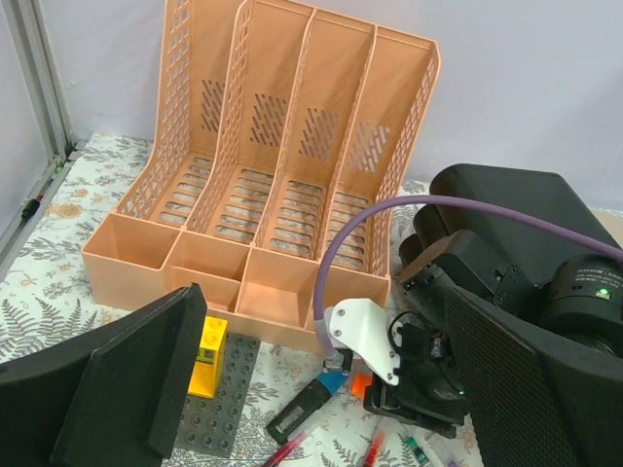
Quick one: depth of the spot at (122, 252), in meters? Depth: 0.505 m.
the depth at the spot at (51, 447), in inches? Close to 2.7 in.
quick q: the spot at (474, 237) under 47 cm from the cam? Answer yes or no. yes
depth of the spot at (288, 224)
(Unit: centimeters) About 63.7 cm.
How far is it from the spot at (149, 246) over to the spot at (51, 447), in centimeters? Roughly 44.8 cm in a straight line.
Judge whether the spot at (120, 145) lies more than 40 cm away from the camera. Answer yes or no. yes
